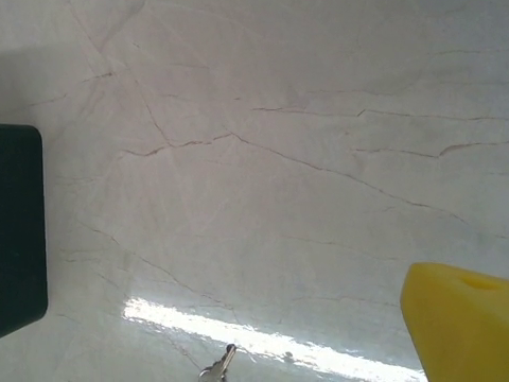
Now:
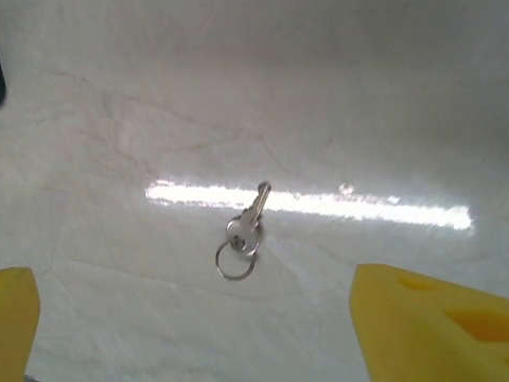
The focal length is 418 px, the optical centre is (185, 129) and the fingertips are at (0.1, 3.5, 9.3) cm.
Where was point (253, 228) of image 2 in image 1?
[220, 379]
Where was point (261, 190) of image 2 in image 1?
[228, 349]
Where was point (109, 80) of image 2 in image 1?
[132, 243]
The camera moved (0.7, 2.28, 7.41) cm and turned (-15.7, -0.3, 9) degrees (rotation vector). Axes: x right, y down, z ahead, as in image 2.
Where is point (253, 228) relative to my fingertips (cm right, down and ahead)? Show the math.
Same point in image 1: (220, 379)
Lens distortion: small
With the camera's turn undone = (220, 379) rotated by (15.7, 0.3, -9) degrees = (244, 236)
Parallax in x = 244 − 253 = -9 px, too small to triangulate
Estimated depth ≈ 15.9 cm
Right of the camera = (x − centre x) × depth ÷ focal length = (253 − 185) × 15.9 ÷ 418 = 2.6 cm
Down from the camera = (y − centre y) × depth ÷ focal length = (228 − 129) × 15.9 ÷ 418 = 3.8 cm
Offset = (right, down, depth) − fingertips = (2.6, 3.8, 15.9) − (0.1, 3.5, 9.3) = (2.5, 0.3, 6.6) cm
Between the fingers? no
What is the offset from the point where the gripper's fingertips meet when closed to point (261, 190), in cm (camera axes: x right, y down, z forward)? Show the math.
Same point in image 1: (228, 349)
Lens distortion: small, but the parallax is too slight for a reliable depth
Estimated depth ≈ 15.3 cm
Right of the camera = (x − centre x) × depth ÷ focal length = (261 − 185) × 15.3 ÷ 418 = 2.8 cm
Down from the camera = (y − centre y) × depth ÷ focal length = (190 − 129) × 15.3 ÷ 418 = 2.2 cm
Offset = (right, down, depth) − fingertips = (2.8, 2.2, 15.3) − (0.1, 3.5, 9.3) = (2.7, -1.3, 6.0) cm
Between the fingers? no
